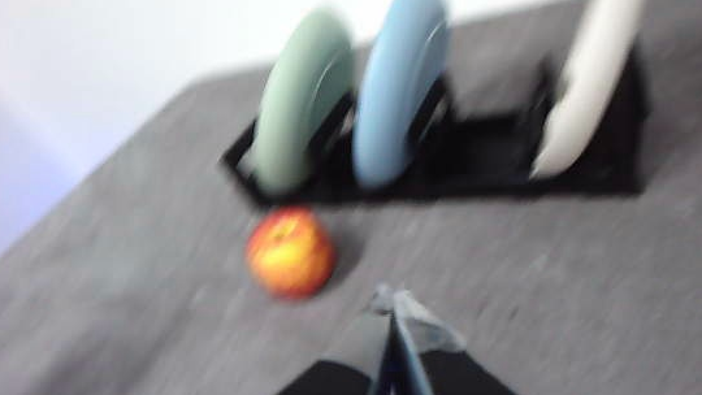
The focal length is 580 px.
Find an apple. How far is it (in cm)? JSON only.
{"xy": [289, 252], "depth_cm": 47.0}
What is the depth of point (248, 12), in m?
1.00
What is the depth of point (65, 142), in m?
1.42
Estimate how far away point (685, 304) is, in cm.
36.3
